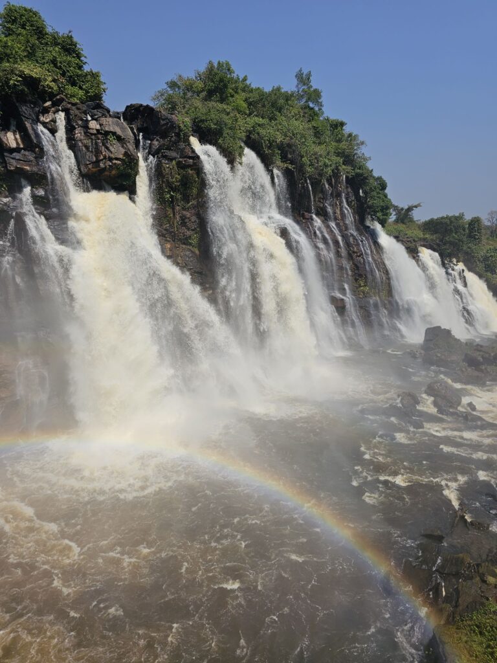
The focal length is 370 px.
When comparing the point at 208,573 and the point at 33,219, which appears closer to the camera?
the point at 208,573

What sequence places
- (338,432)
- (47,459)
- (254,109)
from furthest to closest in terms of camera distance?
(254,109) → (338,432) → (47,459)

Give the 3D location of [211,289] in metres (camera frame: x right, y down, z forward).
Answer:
(-1.95, -2.23, 19.73)

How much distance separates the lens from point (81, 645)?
6.36 meters

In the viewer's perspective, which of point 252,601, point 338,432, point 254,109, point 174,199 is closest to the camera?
point 252,601

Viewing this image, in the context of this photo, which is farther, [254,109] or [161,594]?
[254,109]

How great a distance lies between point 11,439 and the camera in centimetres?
1297

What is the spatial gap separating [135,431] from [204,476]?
147 inches

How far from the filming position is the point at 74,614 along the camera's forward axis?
6914 mm

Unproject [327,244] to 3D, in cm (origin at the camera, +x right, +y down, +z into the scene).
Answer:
(602, -661, 2806)

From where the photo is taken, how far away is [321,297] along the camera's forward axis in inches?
1038

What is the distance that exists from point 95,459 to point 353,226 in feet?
93.5

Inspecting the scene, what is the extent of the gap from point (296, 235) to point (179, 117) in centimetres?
975

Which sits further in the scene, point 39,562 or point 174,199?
point 174,199

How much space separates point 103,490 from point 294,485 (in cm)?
544

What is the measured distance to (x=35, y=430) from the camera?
13477 millimetres

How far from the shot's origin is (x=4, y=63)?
15.0m

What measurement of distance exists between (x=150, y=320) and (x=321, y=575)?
38.5ft

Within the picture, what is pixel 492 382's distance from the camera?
20.2 metres

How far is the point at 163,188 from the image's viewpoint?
18.9 metres

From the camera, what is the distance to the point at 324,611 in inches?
277

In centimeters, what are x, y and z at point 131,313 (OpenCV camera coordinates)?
(-487, -74, 1531)

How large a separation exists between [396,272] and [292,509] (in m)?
28.7
